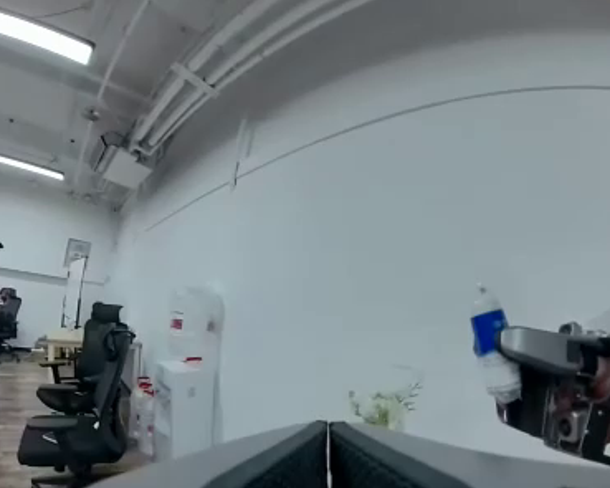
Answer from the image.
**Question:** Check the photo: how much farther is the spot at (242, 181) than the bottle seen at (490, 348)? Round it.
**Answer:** Around 161 centimetres deeper.

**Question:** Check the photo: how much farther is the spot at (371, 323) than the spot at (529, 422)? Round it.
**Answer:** Around 75 centimetres deeper.

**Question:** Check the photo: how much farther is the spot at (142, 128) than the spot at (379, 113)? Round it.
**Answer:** Around 97 centimetres deeper.

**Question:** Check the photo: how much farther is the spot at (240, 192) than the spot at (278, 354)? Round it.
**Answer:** Around 63 centimetres deeper.

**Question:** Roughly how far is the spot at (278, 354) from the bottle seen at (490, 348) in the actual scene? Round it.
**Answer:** 108 centimetres

